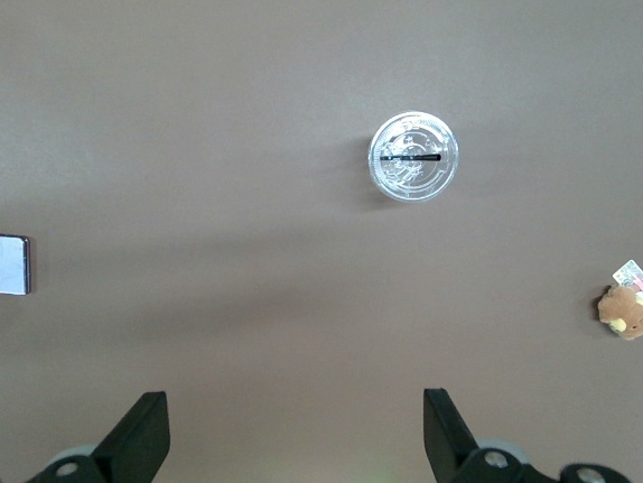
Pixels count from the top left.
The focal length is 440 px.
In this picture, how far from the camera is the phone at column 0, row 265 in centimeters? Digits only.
61.9
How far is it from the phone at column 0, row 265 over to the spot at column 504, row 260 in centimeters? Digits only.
72.5
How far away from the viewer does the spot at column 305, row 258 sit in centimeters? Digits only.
62.7
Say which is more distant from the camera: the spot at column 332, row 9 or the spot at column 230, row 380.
spot at column 230, row 380
